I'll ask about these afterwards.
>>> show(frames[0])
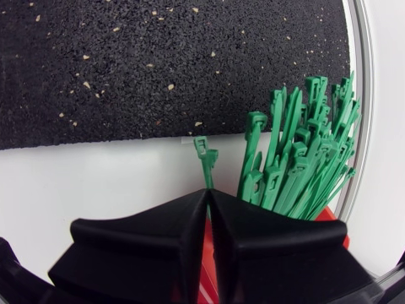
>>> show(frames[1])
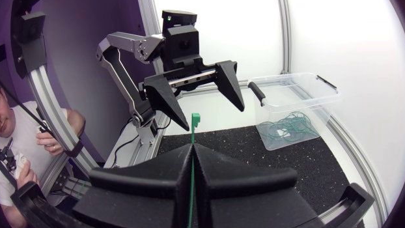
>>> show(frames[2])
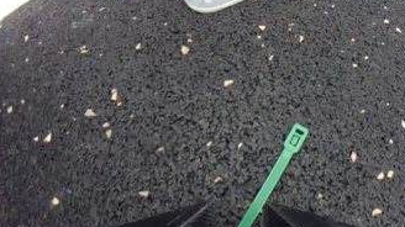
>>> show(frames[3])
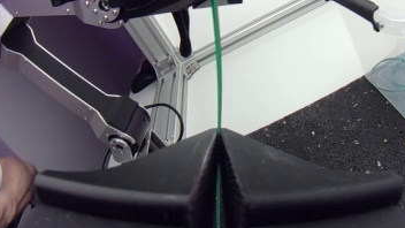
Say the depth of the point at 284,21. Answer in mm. ~672mm.
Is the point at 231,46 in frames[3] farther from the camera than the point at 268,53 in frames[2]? Yes.
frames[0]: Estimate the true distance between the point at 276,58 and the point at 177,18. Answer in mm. ~111mm.
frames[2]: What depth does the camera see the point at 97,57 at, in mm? ~177mm.
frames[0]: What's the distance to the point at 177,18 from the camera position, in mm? ~125mm.
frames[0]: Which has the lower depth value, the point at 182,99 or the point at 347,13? The point at 182,99.
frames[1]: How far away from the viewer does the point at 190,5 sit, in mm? ~616mm.
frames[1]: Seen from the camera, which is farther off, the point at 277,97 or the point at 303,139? The point at 277,97.
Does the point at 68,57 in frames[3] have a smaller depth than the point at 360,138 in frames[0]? No.
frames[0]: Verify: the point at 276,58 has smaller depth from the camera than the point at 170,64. No.
